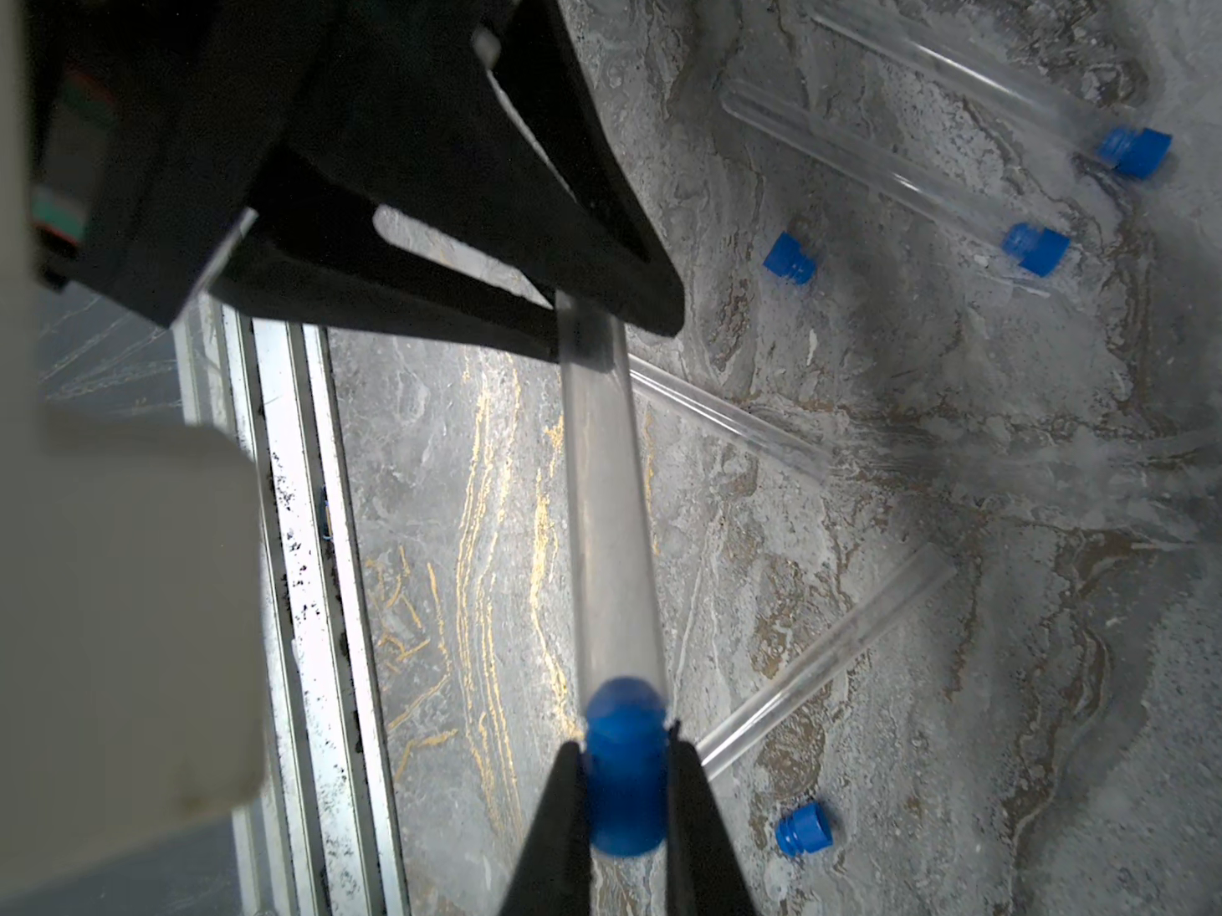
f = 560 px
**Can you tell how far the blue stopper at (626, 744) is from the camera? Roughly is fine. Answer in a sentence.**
The blue stopper at (626, 744) has a depth from the camera of 9 cm.

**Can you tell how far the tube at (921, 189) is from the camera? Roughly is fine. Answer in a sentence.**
The tube at (921, 189) has a depth from the camera of 25 cm.

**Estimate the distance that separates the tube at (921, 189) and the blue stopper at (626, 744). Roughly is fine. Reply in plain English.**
Straight-line distance, the tube at (921, 189) to the blue stopper at (626, 744): 26 cm.

